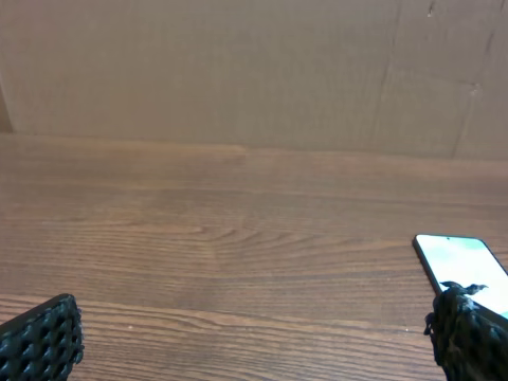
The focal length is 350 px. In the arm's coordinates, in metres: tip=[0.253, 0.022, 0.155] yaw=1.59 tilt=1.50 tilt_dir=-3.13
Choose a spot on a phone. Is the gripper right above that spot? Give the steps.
Phone: at (458, 259)
Spot straight below the gripper: below the image
Gap right in the image ≈ 0.225 m
Gap up in the image ≈ 0.204 m
Image right, in the arm's axes = (cos(yaw), sin(yaw)) = (cos(1.59), sin(1.59)) = (-0.019, 1.000)
Image up, in the arm's axes = (-sin(yaw), cos(yaw)) = (-1.000, -0.019)
Move = gap right × image right + gap up × image up = 0.225 × (-0.019, 1.000) + 0.204 × (-1.000, -0.019) = (-0.208, 0.221) m
Target = tip + move = (0.253, 0.022) + (-0.208, 0.221) = (0.045, 0.243) m
Length of the move = √((-0.208)² + 0.221²) = 0.303 m
Lined up (within 0.02 m)? 0.303 ≥ 0.02, so no
